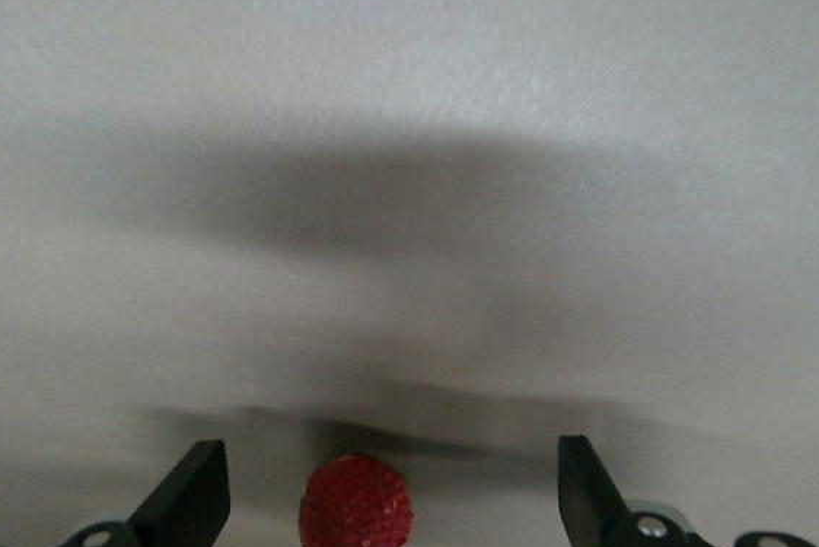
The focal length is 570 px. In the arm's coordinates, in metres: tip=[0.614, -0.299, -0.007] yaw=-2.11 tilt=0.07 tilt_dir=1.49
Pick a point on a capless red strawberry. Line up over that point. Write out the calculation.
Capless red strawberry: at (354, 517)
Going straight down, the gripper lands at: (395, 458)
Gap right in the picture ≈ -0.009 m
Gap up in the picture ≈ -0.008 m
Picture right, in the arm's axes = (cos(yaw), sin(yaw)) = (cos(-2.11), sin(-2.11)) = (-0.513, -0.858)
Picture up, in the arm's axes = (-sin(yaw), cos(yaw)) = (0.858, -0.513)
Move = gap right × picture right + gap up × picture up = -0.009 × (-0.513, -0.858) + (-0.008) × (0.858, -0.513) = (-0.002, 0.012) m
New position = tip + move = (0.614, -0.299) + (-0.002, 0.012) = (0.612, -0.287) m
Distance to move = √((-0.002)² + 0.012²) = 0.012 m
Lined up before the move (within 0.02 m)? 0.012 < 0.02, so yes
